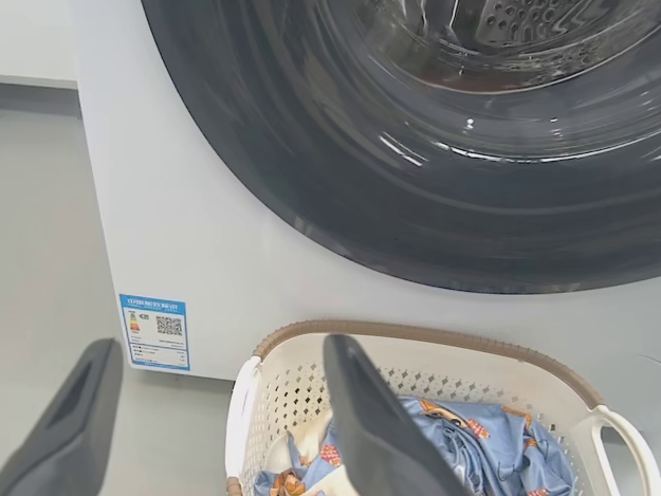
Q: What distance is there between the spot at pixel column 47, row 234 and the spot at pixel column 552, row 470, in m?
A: I get 0.645 meters.
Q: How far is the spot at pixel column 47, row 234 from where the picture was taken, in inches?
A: 26.7 inches, roughly.
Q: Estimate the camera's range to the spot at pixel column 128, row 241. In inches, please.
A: Estimated at 15.7 inches.
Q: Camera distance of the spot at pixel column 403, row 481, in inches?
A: Roughly 3.0 inches from the viewpoint.
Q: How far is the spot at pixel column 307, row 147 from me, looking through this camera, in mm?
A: Depth: 314 millimeters.
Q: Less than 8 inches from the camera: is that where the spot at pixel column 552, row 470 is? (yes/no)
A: No.
